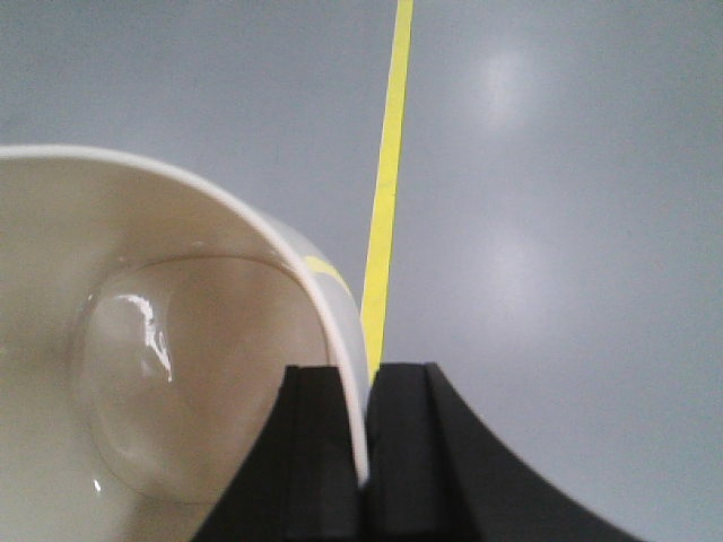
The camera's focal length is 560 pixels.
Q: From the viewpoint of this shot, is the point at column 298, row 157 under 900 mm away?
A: No
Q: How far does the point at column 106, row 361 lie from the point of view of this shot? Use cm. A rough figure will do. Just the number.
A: 20
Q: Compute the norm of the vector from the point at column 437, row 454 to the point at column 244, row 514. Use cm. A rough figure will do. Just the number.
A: 3
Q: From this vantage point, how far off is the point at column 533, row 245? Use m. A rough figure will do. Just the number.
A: 1.35
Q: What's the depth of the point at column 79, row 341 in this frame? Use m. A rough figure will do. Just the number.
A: 0.20
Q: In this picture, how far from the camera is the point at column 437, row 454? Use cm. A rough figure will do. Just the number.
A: 9
